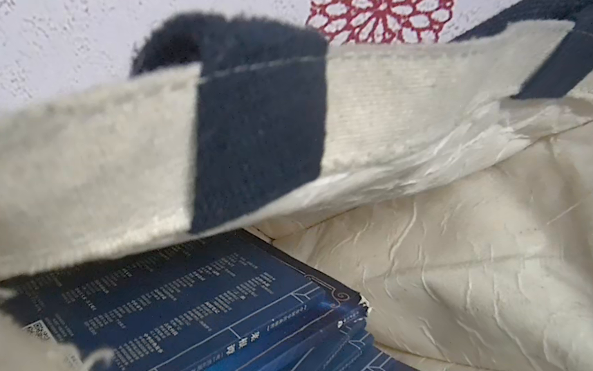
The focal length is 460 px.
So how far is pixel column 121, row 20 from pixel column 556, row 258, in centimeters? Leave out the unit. 43.2
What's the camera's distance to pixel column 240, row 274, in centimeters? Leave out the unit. 29.3
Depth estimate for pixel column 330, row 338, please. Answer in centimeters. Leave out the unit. 29.6
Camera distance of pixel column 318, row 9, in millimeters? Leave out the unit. 566
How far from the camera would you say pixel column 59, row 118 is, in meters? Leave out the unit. 0.059
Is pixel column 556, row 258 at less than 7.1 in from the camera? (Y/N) N.
